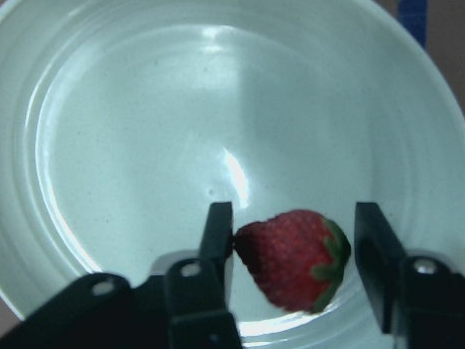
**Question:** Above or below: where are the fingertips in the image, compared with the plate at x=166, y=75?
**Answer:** Below.

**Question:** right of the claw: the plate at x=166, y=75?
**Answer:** No.

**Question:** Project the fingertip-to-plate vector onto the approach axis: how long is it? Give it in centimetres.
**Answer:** 2.6cm.

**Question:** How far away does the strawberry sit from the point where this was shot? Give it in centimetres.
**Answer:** 14.0cm.

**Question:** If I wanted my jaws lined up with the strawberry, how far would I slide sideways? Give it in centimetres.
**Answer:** Left: 0.1cm.

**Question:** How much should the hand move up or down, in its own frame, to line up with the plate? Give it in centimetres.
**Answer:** Up: 4.9cm.

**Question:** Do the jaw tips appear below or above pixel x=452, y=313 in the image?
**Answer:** Above.

